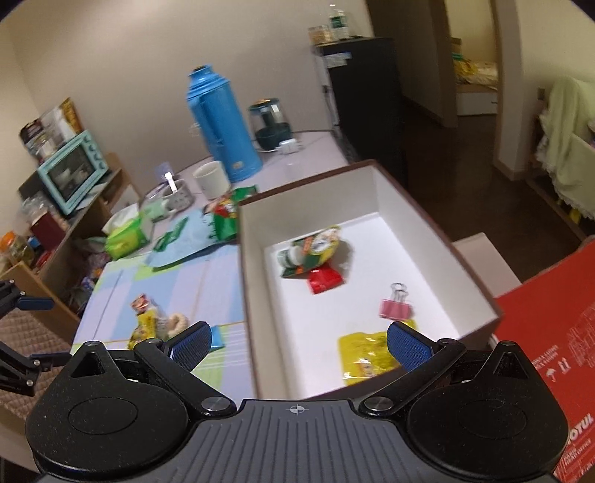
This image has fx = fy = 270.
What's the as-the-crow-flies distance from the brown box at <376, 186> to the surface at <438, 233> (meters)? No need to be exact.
~0.20m
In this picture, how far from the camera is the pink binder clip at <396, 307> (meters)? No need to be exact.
~0.36m
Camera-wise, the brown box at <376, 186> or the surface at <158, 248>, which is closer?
the brown box at <376, 186>
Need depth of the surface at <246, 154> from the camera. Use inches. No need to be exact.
~29in
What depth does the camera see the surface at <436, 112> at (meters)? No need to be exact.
~2.32m
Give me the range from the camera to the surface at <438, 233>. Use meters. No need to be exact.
~0.30m
